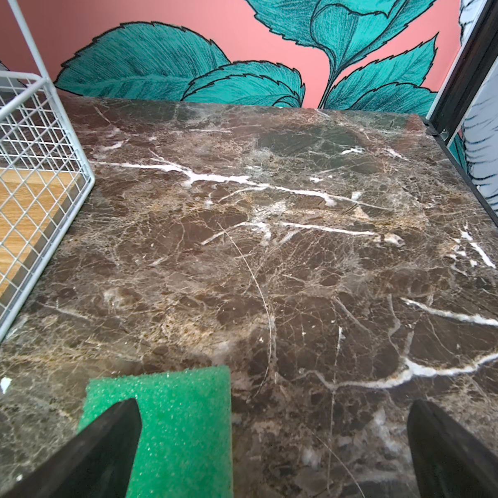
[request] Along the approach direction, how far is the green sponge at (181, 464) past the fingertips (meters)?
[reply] 0.009 meters
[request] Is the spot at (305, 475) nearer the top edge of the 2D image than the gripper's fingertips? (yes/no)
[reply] No
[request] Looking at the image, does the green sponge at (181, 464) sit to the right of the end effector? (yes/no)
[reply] No
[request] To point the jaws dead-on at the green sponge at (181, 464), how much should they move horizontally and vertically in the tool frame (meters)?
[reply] 0.040 meters to the left, 0.044 meters down
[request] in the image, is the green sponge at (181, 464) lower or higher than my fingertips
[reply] Lower
